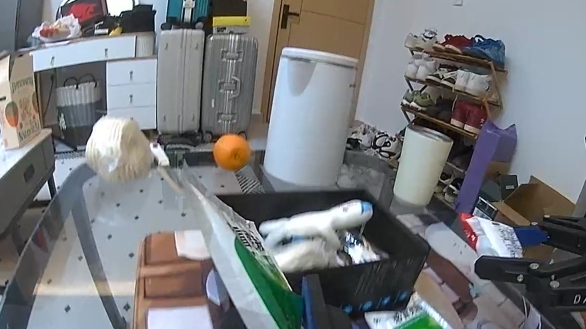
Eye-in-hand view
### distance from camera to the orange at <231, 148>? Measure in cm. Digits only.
47.5

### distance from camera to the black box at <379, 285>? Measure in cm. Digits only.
23.4

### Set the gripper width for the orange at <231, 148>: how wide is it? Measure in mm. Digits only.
63

